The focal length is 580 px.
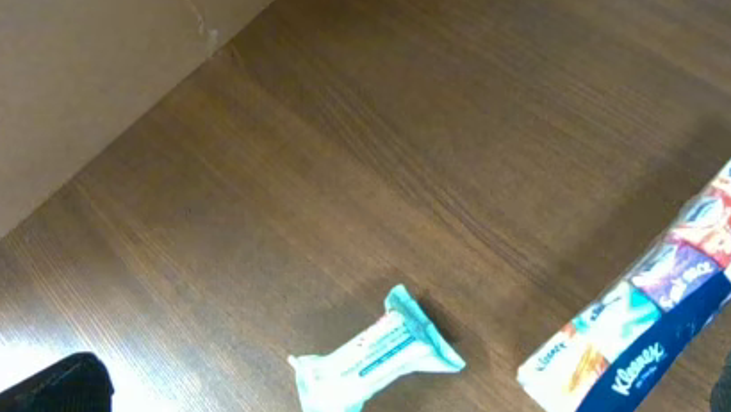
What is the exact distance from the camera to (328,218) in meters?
0.55

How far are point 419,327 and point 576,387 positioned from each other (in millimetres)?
125

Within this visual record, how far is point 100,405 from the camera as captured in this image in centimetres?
9.3

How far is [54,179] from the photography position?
628 millimetres

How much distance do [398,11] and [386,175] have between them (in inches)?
8.17

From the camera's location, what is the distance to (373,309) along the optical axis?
508mm

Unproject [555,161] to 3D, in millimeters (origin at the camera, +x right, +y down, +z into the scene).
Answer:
(178, -42, 525)

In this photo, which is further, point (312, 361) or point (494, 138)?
point (494, 138)

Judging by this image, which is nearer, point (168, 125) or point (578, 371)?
point (578, 371)

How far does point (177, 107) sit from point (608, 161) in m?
0.45

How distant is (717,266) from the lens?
396 mm

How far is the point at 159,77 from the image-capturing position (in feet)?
2.11

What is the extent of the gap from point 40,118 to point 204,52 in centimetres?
17.7

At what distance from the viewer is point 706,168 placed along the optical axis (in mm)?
488

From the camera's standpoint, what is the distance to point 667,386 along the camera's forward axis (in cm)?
42.8

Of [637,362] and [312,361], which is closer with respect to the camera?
[637,362]

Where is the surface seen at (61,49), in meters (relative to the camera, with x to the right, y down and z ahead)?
(-0.272, -0.142, 0.550)

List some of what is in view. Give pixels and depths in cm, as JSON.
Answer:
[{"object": "teal wipes packet", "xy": [377, 368], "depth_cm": 43.9}]
